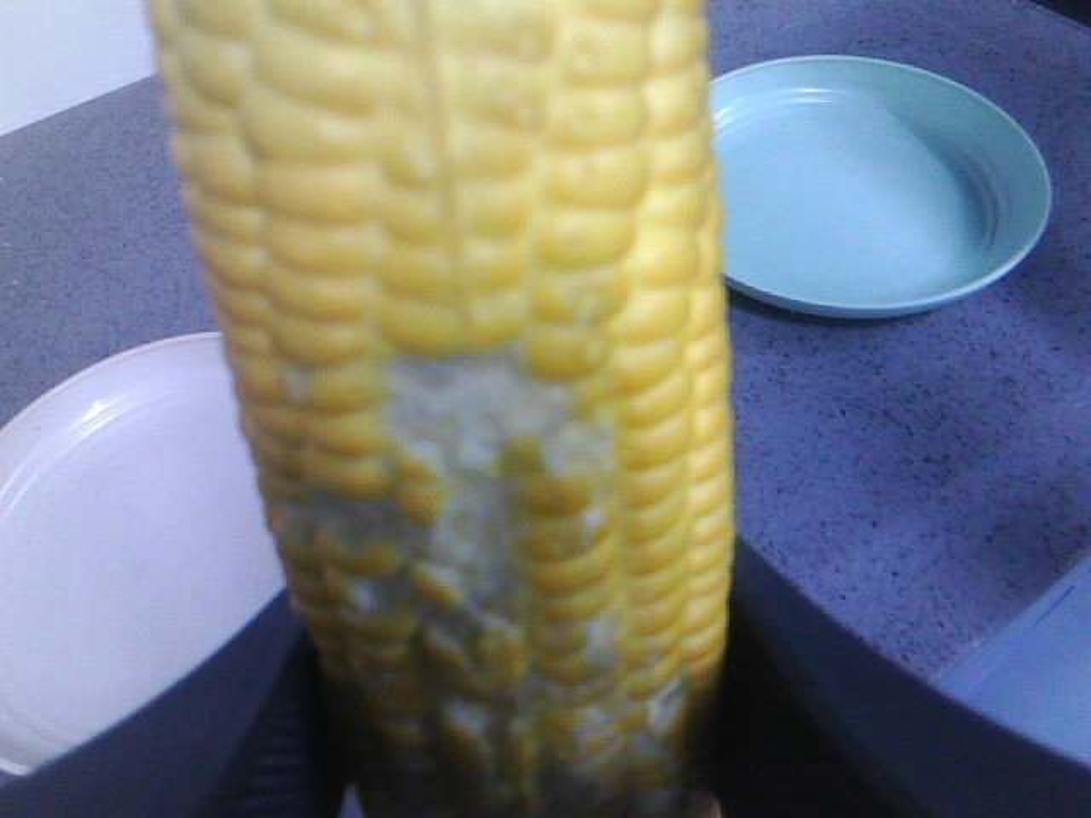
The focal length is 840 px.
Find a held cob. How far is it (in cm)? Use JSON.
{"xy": [493, 392], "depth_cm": 7.0}
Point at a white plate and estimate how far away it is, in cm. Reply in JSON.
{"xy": [120, 529], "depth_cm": 36.8}
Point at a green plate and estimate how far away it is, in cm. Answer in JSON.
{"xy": [870, 178], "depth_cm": 45.4}
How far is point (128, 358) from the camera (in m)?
0.406
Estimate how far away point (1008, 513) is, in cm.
34.0
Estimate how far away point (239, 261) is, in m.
0.070
